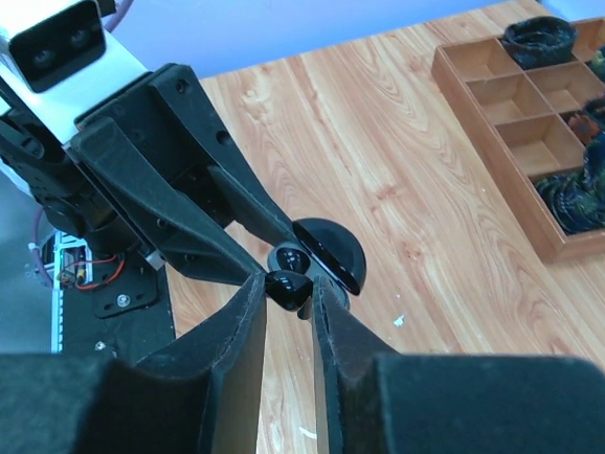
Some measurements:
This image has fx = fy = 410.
proximity winner the surface at (236,298) vs the surface at (80,0): the surface at (236,298)
proximity winner the surface at (339,51) vs the surface at (582,348): the surface at (582,348)
proximity winner the surface at (186,213) vs the surface at (34,119): the surface at (186,213)
estimated 3D distance, the surface at (236,298) to the surface at (34,119): 0.26 m
camera range to the surface at (274,265): 0.19 m
